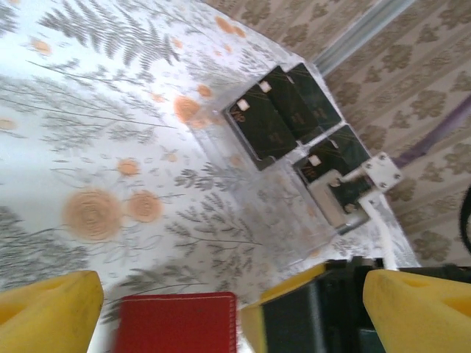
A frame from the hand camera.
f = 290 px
the red wallet seen at [172, 323] from fingertips, gripper axes ... Left: 43 millimetres, down: 87 millimetres, forward: 50 millimetres
